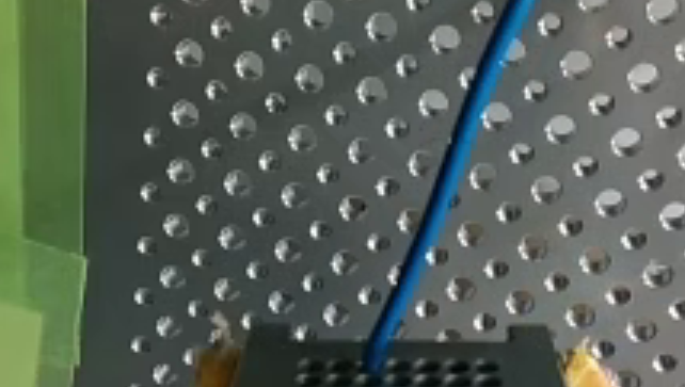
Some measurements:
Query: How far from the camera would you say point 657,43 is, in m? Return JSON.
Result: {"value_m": 0.280}
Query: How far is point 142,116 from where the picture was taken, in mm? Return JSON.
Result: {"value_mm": 324}
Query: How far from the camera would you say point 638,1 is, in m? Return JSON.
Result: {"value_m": 0.278}
